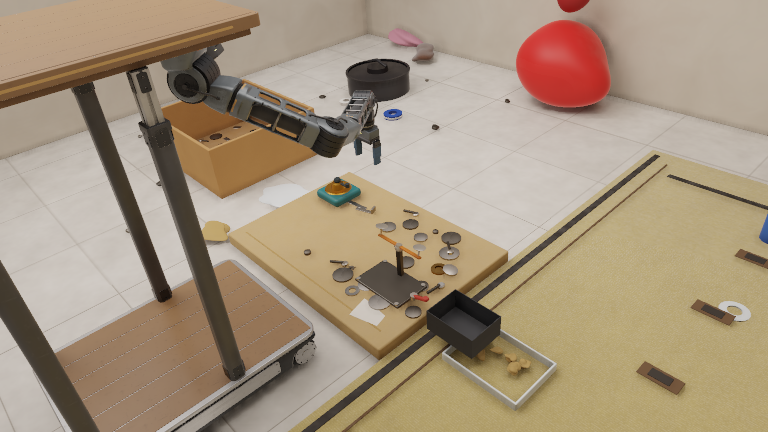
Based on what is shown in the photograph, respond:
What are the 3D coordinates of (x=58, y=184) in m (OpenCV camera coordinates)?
(-1.807, -0.175, 3.127)

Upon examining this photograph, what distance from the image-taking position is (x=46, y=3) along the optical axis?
3.29m

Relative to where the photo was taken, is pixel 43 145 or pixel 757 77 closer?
pixel 757 77

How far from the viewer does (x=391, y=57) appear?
447.7cm

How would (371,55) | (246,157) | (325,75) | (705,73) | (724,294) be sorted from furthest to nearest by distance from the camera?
(371,55), (325,75), (705,73), (246,157), (724,294)

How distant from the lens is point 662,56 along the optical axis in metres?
3.24

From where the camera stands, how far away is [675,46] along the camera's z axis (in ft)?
10.37

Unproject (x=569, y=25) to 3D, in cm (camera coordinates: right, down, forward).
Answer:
(108.6, -111.5, 329.6)

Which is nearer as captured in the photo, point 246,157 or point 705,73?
point 246,157

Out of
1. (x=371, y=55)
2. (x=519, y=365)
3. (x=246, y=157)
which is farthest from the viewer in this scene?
(x=371, y=55)

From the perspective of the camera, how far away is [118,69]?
45.64 inches

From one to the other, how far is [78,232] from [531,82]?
2.60m

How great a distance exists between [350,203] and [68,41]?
1561 millimetres

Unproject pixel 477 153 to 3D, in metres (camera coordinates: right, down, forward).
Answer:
(0.511, -0.342, 3.081)

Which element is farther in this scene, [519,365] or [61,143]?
[61,143]

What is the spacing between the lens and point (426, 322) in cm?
203.4

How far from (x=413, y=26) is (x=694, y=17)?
2.17 m

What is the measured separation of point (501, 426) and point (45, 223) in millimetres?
2400

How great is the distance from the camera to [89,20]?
134.4cm

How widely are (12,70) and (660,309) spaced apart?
202.9cm

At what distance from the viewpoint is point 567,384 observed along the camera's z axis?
177.4 centimetres

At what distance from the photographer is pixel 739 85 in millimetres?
3007

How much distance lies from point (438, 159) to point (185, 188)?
188.5 cm
